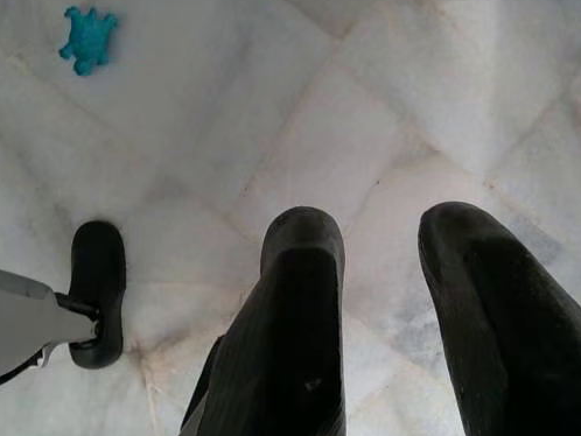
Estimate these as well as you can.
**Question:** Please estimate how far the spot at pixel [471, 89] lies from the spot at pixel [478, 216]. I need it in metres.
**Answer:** about 0.600 m

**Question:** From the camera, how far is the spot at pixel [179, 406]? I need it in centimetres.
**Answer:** about 65.5 cm

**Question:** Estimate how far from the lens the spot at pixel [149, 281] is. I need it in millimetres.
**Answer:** about 658 mm

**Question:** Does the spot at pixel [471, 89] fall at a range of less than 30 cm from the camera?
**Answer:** no

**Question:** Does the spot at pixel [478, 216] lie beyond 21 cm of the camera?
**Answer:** no

